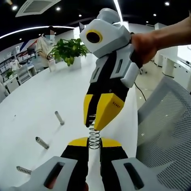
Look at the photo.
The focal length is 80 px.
What is the distance between the camera and point (126, 74)? A rough figure will do.
Answer: ~9 centimetres
Say which is nearer to the lens: point (73, 106) or point (55, 146).
Answer: Point (55, 146)
Is point (40, 161) located more distant from the camera compared to point (99, 104)?
Answer: Yes
Give me the range from the camera to point (58, 49). A rough figure will do.
Answer: ~61 centimetres
If I drew a straight line from point (126, 74) to point (55, 146), how long would it be? A rough figure will do.
Answer: ~26 centimetres
How far away from the viewer does point (124, 71) sit? A rough figure will do.
Answer: ~9 centimetres
What's the distance between point (99, 104) and point (58, 49)? A rough figure will do.
Answer: ~73 centimetres
